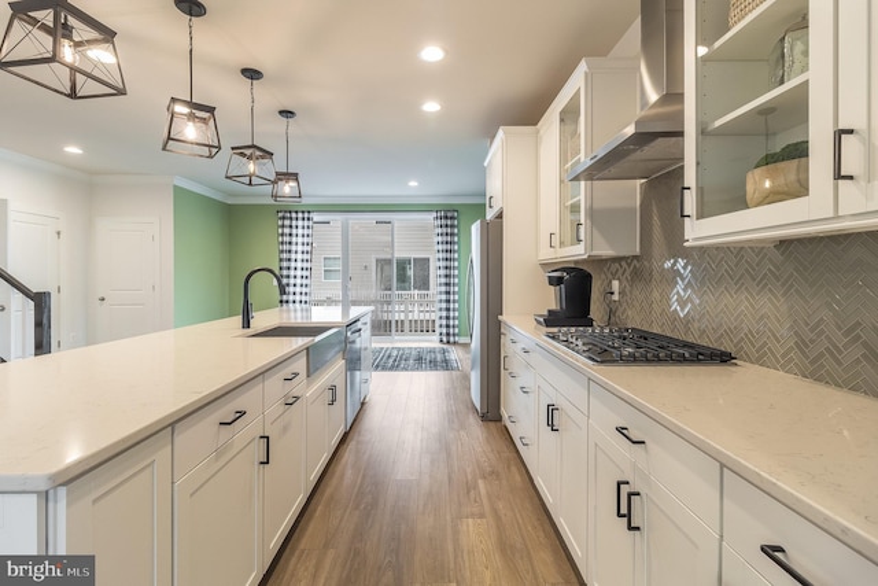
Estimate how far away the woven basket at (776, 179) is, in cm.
111.1
